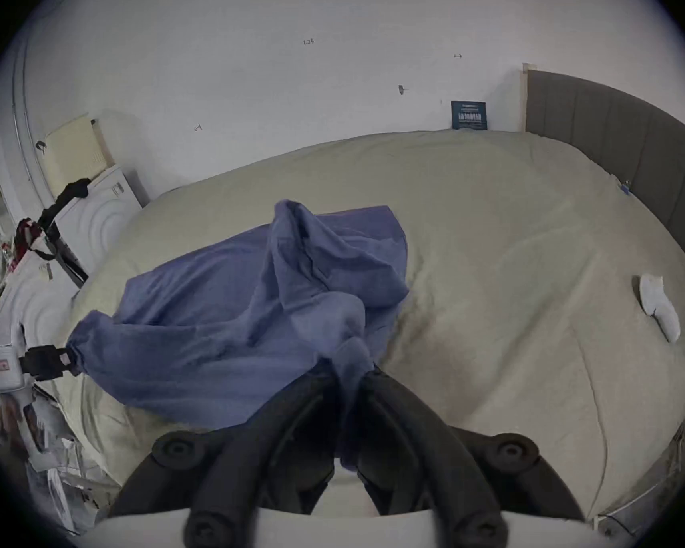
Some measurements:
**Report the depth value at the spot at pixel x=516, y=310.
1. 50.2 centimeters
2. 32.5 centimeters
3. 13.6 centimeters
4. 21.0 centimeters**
4.

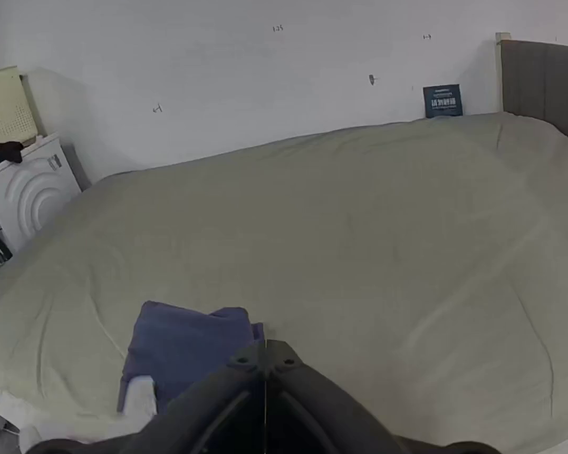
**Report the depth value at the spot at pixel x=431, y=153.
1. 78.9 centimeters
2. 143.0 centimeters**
1.

